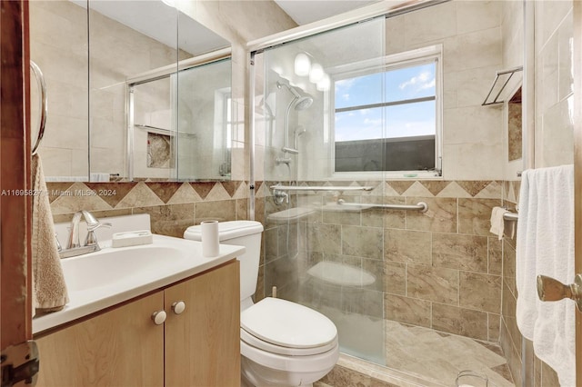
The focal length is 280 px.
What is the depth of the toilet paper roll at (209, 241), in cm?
92.0
